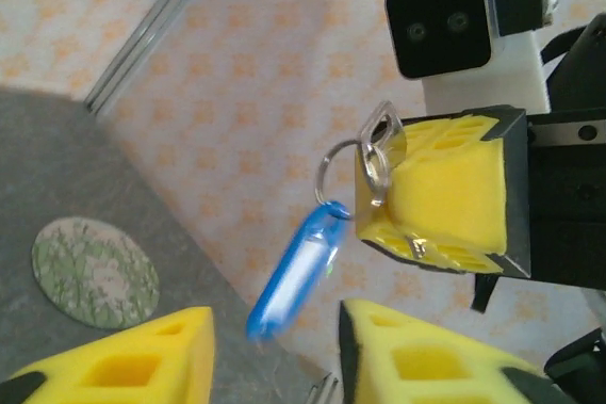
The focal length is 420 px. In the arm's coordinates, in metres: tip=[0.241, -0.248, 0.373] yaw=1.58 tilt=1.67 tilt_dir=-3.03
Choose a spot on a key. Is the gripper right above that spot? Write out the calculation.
Key: at (376, 136)
Where the gripper would land: below the image
Offset right in the image: about -0.002 m
Offset up in the image: about 0.040 m
Image right, in the arm's axes = (cos(yaw), sin(yaw)) = (cos(1.58), sin(1.58)) = (-0.009, 1.000)
Image up, in the arm's axes = (-sin(yaw), cos(yaw)) = (-1.000, -0.009)
Move = offset right * image right + offset up * image up = -0.002 * (-0.009, 1.000) + 0.040 * (-1.000, -0.009) = (-0.040, -0.002) m
New position = tip + move = (0.241, -0.248) + (-0.040, -0.002) = (0.201, -0.250) m
Length of the move = sqrt((-0.040)^2 + (-0.002)^2) = 0.040 m
Lined up (within 0.02 m)? 0.040 >= 0.02, so no
